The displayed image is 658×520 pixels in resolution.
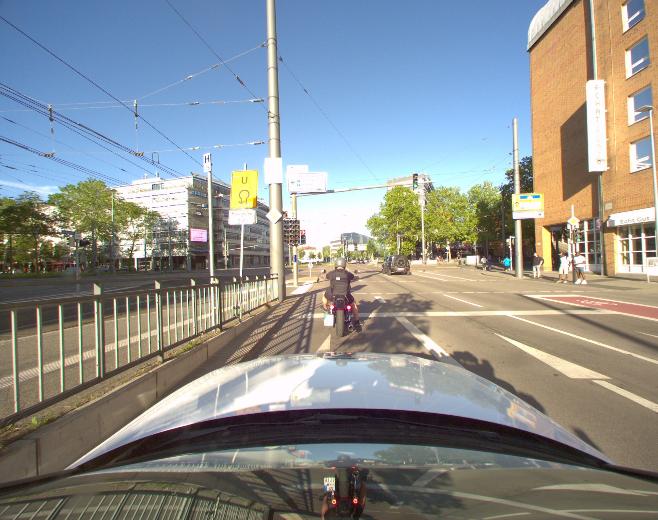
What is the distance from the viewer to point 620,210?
49.5 ft

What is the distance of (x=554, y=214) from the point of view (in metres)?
19.7

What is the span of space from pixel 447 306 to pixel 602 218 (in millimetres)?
16551

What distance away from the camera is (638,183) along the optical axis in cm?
1411

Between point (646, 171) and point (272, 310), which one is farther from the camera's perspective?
point (646, 171)

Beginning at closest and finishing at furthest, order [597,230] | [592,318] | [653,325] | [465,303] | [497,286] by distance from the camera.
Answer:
[653,325], [592,318], [465,303], [497,286], [597,230]

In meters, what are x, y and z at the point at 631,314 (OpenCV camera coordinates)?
(7.86, 1.45, 6.49)

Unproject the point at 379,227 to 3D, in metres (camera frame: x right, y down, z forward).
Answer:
(11.90, -7.97, 64.52)

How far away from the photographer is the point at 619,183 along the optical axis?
593 inches

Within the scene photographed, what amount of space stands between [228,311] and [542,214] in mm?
21940

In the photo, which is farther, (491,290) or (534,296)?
(491,290)

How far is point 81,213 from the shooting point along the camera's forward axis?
49.7 metres

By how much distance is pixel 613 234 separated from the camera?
15.5 meters

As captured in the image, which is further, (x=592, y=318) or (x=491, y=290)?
(x=491, y=290)

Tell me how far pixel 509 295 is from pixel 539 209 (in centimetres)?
1210

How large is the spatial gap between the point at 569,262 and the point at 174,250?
76.2m

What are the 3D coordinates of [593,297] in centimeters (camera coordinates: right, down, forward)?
(977, 143, 924)

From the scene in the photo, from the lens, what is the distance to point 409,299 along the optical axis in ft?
30.7

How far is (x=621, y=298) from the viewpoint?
881 centimetres

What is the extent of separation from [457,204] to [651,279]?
5003 centimetres

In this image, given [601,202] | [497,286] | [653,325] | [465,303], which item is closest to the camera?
[653,325]

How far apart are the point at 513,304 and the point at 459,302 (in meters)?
1.59

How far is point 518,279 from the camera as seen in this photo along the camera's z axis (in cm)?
1693
